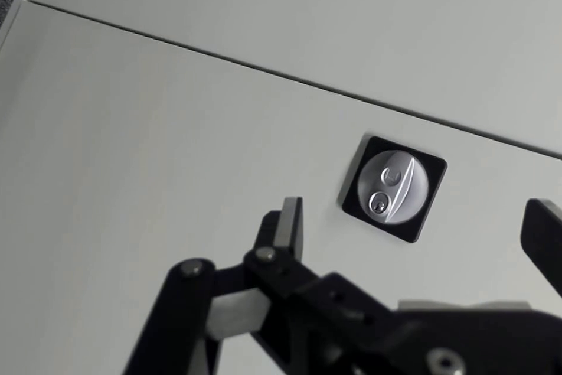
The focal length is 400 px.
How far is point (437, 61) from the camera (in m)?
0.42
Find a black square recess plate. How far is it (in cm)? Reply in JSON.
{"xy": [406, 229], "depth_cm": 38.9}
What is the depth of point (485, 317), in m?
0.09
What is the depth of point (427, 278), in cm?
37.6
